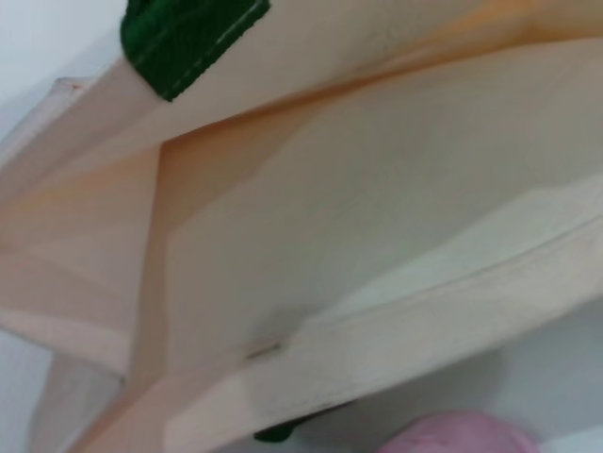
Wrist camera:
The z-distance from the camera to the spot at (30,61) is 15.1 inches.
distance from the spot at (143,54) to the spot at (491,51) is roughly 8.4 inches
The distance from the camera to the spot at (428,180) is 9.3 inches.
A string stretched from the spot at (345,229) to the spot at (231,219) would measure 2.0 inches.
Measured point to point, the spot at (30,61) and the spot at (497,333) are 13.8 inches apart.
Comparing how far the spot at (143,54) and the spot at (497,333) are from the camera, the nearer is the spot at (143,54).
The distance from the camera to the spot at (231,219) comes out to 9.7 inches.
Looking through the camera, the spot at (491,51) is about 11.5 inches away.
